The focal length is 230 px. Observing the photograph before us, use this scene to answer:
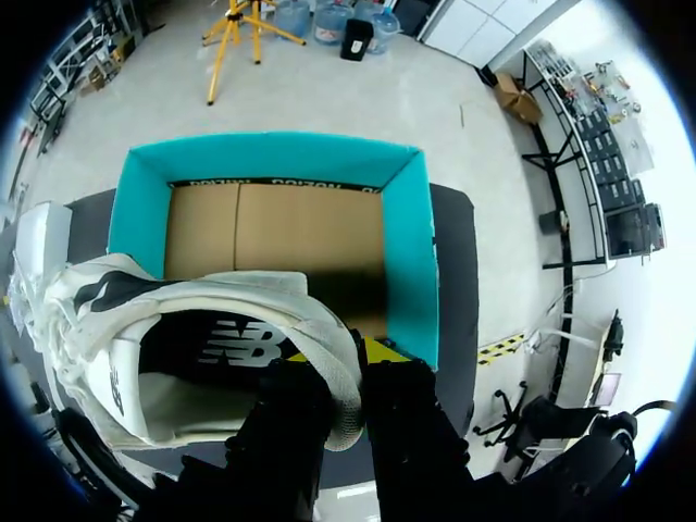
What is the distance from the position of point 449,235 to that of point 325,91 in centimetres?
139.7

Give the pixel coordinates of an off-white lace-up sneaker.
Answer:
(197, 348)

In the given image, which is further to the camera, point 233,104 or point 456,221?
point 233,104

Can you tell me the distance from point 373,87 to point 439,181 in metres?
0.856

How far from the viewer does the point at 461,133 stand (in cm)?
151.3

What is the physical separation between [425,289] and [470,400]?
41.0cm

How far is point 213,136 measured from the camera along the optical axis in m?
0.209

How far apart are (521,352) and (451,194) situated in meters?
1.918

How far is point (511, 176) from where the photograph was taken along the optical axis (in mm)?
1623

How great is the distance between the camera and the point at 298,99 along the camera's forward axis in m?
1.213

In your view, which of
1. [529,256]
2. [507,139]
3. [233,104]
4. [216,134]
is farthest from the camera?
[507,139]

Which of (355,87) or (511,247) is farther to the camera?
(511,247)

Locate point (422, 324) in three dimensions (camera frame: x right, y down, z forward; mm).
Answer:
(94, 88, 280)

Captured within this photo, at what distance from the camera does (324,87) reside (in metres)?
1.265

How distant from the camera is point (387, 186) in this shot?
14.97 inches

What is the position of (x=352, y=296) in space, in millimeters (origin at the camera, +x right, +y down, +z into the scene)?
(5, 65, 379)

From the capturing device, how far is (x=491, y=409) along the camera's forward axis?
1.355m

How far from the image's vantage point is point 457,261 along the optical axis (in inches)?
17.52
